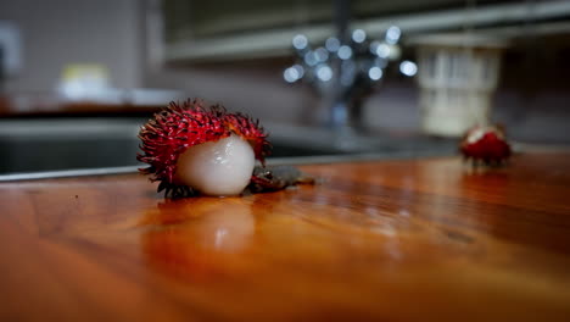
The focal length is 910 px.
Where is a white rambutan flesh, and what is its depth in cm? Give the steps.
Location: (217, 166)
Endpoints: (175, 173), (255, 160)
Size in pixels = sqrt((255 - 175)^2 + (173 - 160)^2) = 81 px
Real size ≈ 3.2 cm
Distance = focal length * real size / size in pixels = 910 * 3.2 / 81 = 36.0 cm
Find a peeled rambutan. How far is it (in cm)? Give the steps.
Location: (201, 149)
Endpoints: (140, 148), (269, 150)
Size in pixels = sqrt((269 - 140)^2 + (150 - 148)^2) = 129 px
Real size ≈ 5.1 cm
Distance = focal length * real size / size in pixels = 910 * 5.1 / 129 = 36.0 cm
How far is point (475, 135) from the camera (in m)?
0.495
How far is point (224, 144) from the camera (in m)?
0.363
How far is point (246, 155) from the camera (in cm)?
36.9
